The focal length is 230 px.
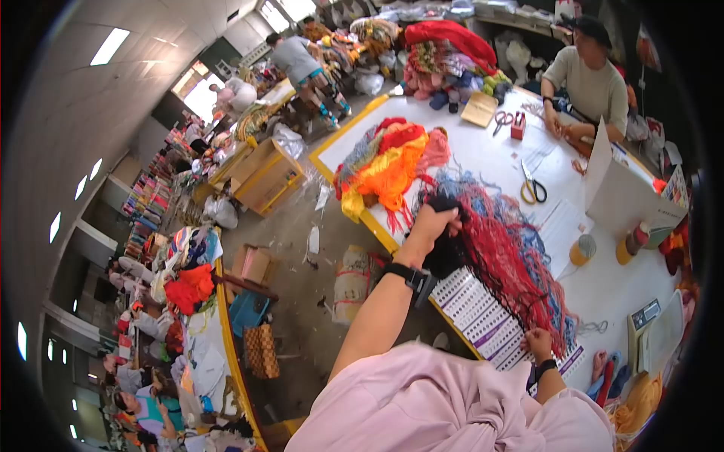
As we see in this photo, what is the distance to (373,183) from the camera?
95.5 centimetres

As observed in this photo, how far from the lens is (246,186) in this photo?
2.291 metres

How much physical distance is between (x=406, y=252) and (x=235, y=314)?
2041 millimetres

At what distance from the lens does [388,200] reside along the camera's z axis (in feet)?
3.150

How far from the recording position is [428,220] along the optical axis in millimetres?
415

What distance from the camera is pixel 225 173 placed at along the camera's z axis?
271.4 centimetres

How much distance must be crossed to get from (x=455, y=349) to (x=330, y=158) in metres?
1.377

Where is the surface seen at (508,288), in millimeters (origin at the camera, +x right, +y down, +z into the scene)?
(481, 187, 589)

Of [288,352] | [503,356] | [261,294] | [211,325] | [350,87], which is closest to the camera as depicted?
[503,356]

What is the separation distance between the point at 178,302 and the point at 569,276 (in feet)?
7.685

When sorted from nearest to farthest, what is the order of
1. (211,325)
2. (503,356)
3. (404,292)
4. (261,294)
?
(404,292), (503,356), (211,325), (261,294)

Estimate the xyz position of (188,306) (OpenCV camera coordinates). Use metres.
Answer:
(-1.273, 0.599, 1.380)

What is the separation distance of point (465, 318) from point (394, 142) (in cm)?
74.8

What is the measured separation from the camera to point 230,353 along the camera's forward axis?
1.046m

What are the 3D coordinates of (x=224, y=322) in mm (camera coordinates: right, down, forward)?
(-797, 584, 1185)

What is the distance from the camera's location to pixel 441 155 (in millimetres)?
939

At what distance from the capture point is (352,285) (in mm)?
1128

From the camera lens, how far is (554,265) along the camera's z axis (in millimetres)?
547

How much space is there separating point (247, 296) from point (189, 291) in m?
0.575

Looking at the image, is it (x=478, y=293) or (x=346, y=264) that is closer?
(x=478, y=293)

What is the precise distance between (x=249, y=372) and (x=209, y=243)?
3.312 ft

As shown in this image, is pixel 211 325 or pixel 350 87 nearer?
pixel 211 325

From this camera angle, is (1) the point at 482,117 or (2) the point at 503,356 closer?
(2) the point at 503,356
